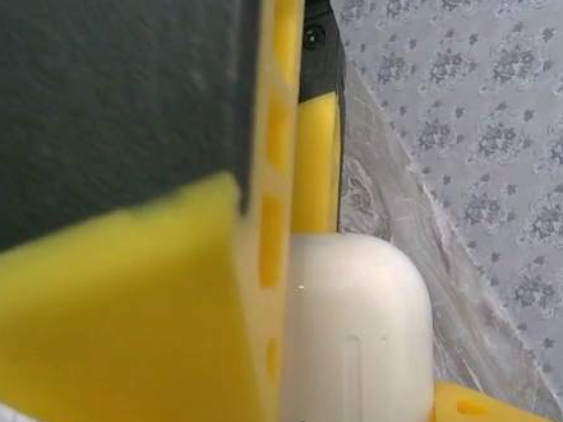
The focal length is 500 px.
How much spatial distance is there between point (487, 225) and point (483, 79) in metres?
0.176

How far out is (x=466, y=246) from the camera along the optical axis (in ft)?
2.033

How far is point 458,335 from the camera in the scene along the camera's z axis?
1.702ft

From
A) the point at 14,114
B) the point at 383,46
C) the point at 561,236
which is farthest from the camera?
the point at 383,46

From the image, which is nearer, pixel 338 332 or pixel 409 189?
pixel 338 332

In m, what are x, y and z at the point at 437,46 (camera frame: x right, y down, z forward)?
(0.198, -0.209, 0.632)

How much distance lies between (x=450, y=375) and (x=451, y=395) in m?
0.444

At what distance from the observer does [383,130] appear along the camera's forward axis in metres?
0.661

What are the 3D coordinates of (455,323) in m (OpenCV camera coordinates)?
(0.187, 0.121, 0.527)

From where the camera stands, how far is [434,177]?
0.657 metres

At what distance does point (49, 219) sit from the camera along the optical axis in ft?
0.130

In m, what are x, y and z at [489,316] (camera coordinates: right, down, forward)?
(0.240, 0.122, 0.562)

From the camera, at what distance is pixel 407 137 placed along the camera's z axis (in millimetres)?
681

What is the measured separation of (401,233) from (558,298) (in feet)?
0.638

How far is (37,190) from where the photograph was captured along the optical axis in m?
0.039

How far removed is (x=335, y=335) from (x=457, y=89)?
2.009 ft

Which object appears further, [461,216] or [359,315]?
[461,216]

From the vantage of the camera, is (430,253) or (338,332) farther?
(430,253)

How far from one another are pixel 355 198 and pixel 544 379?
0.295m

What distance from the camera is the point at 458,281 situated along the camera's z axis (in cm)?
57.0

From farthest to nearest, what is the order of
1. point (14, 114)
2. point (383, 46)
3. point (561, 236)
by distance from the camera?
point (383, 46) → point (561, 236) → point (14, 114)

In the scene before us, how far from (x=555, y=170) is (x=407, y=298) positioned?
55.2cm

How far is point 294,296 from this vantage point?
2.75 inches
